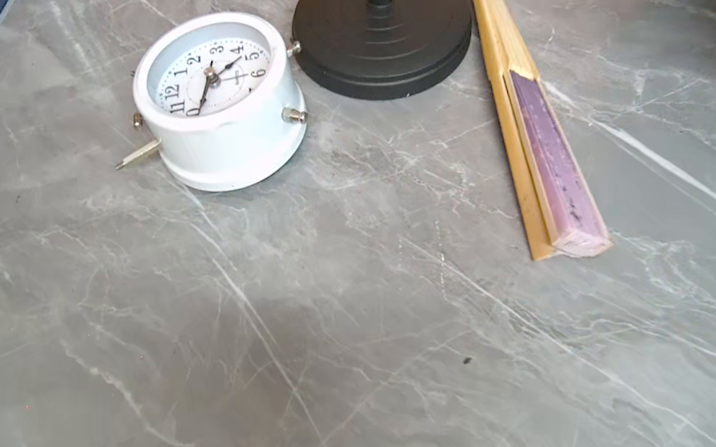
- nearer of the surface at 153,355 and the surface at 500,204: the surface at 153,355
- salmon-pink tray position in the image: salmon-pink tray not visible
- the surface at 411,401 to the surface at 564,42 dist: 0.230 m
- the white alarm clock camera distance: 0.244 m
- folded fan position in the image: 542,143
